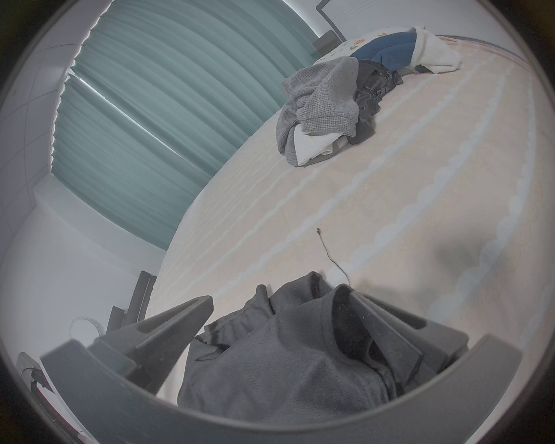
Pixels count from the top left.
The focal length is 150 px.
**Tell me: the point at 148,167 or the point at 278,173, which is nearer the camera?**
It's the point at 278,173.

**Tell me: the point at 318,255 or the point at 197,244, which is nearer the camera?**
It's the point at 318,255.

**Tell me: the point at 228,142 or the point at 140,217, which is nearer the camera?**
It's the point at 228,142.

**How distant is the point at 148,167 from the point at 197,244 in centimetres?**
About 153.4 centimetres apart.

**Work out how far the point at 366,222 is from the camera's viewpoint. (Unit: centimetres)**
Its depth is about 13.6 centimetres.

